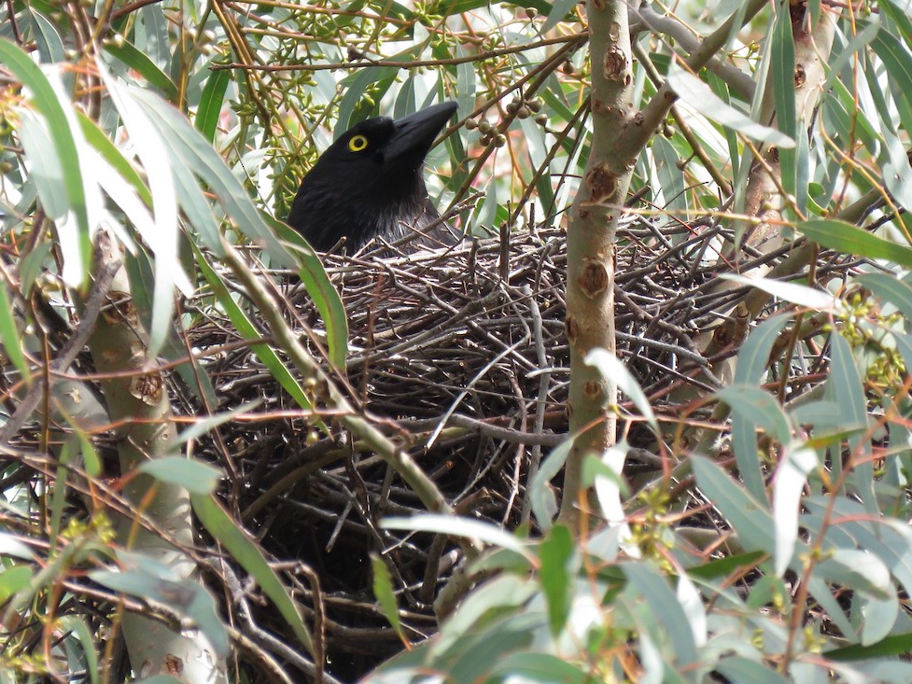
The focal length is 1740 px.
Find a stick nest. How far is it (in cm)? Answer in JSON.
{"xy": [437, 406], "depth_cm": 136.4}
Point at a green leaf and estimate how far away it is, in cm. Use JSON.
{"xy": [60, 154], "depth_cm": 87.7}
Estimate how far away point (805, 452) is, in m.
0.844
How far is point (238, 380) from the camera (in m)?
1.349
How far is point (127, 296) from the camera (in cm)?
116.3
